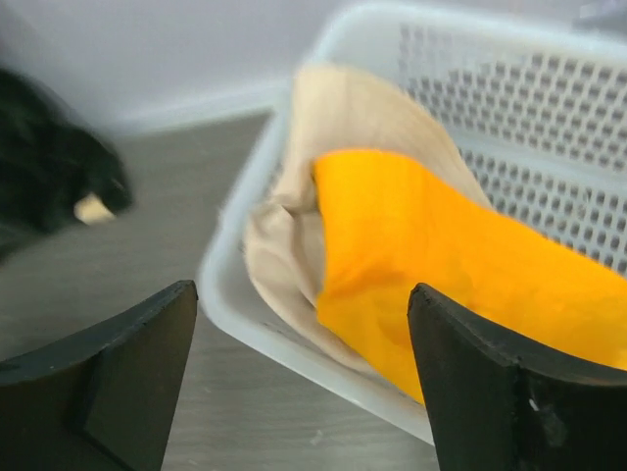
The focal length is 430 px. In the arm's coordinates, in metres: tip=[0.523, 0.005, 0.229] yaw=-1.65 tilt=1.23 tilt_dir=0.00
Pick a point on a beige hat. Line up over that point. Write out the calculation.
Beige hat: at (338, 119)
Where the gripper would land: (339, 331)
Gap right in the picture ~ 0.004 m
Gap up in the picture ~ 0.138 m
Picture right, in the arm's axes = (cos(yaw), sin(yaw)) = (cos(-1.65), sin(-1.65)) = (-0.079, -0.997)
Picture up, in the arm's axes = (-sin(yaw), cos(yaw)) = (0.997, -0.079)
Move = gap right * picture right + gap up * picture up = 0.004 * (-0.079, -0.997) + 0.138 * (0.997, -0.079) = (0.137, -0.015) m
Target = tip + move = (0.523, 0.005) + (0.137, -0.015) = (0.660, -0.010) m
Length of the move = sqrt(0.137**2 + (-0.015)**2) = 0.138 m
Lined up to begin with (within 0.02 m)? 0.138 >= 0.02, so no
